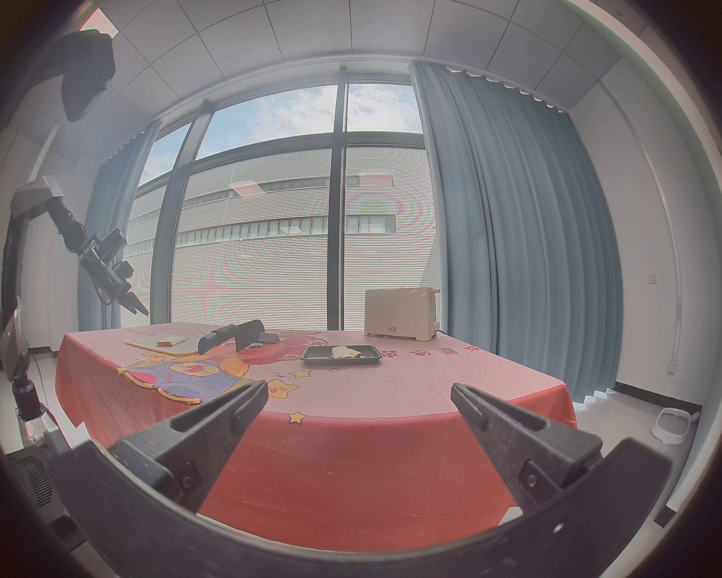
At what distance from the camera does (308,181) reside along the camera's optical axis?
1.16 meters

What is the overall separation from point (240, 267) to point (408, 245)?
1.07 metres

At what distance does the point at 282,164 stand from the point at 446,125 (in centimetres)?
110.0

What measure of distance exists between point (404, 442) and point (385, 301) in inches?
18.70

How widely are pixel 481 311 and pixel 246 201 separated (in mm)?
1573

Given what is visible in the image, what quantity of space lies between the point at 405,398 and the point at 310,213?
1.16 metres

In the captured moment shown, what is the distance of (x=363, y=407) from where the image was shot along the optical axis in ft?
0.67

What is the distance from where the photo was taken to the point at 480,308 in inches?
33.15

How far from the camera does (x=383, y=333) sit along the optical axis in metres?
0.62

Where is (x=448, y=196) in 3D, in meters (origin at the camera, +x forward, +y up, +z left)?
(0.912, 0.487, -0.457)

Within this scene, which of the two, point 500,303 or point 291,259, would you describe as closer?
point 500,303

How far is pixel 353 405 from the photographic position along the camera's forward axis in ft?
0.69

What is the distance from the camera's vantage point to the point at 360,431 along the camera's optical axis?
17.1cm

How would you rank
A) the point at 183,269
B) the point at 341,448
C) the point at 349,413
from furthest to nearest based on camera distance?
the point at 183,269, the point at 349,413, the point at 341,448

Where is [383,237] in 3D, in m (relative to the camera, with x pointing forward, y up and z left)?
(1.106, 0.304, -0.132)

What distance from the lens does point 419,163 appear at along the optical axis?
1.12m

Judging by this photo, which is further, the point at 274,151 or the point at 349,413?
the point at 274,151

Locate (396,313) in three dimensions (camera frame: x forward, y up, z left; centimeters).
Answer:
(60.3, -7.3, -11.0)

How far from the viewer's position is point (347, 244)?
1.11 m

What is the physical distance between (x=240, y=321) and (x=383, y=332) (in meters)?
1.02

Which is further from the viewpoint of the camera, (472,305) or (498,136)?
(498,136)

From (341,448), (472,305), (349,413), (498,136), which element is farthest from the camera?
(498,136)

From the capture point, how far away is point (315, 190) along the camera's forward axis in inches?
45.37
